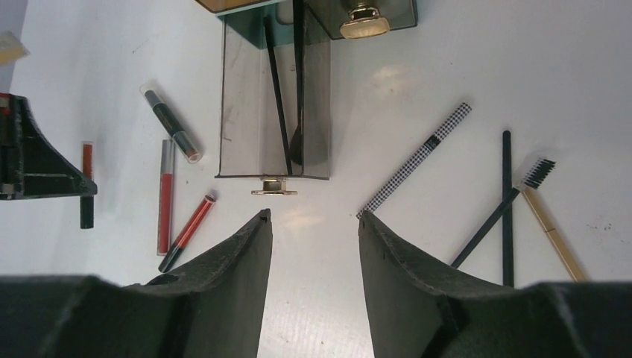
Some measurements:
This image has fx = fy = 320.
Question: If you were aiming the camera, would you swing it right or left to put the thin black spoolie brush at 542,165 dead centre?
Answer: right

Question: Which vertical line of a 3x3 composition grid lies closer to the gold-handled brush at 575,272: right or left?
Answer: right

Question: Which half of the photo could be discarded by mistake without losing the gold-handled brush at 575,272, right or left?
Answer: left

Question: Which vertical edge of the frame is the closest one to the thin black spoolie brush at 542,165, right or left?
Answer: right

